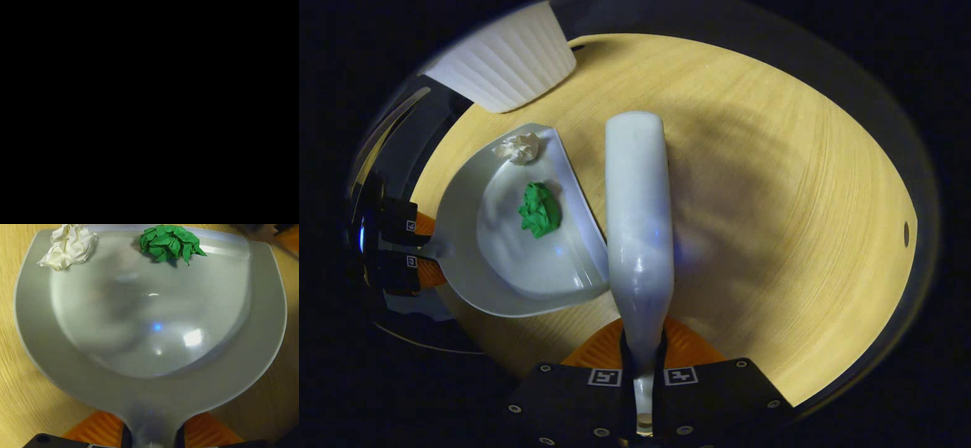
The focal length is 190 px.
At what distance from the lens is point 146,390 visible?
130mm

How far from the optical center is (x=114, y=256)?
143 mm

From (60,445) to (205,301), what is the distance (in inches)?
5.99

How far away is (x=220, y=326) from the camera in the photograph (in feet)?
0.489

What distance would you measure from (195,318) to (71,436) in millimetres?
130

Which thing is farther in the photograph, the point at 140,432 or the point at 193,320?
the point at 193,320

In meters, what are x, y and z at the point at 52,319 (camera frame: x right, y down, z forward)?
(-0.078, -0.013, 0.137)

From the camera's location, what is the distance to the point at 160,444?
9.0cm

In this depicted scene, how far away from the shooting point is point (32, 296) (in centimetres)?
12.2

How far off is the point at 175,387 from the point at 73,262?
0.140m

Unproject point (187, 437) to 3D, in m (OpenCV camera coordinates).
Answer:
(0.021, 0.064, 0.089)

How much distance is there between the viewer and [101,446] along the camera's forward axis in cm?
7.3

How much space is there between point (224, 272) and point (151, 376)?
119 mm

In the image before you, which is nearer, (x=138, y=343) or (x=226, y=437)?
(x=226, y=437)

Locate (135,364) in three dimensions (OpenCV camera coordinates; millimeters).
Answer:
(-11, 25, 144)

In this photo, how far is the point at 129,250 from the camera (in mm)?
143

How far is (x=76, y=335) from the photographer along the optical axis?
5.64 inches

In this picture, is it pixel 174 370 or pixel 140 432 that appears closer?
pixel 140 432

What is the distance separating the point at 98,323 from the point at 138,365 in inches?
1.94

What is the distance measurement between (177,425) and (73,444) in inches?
2.34

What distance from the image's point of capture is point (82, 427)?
95 millimetres
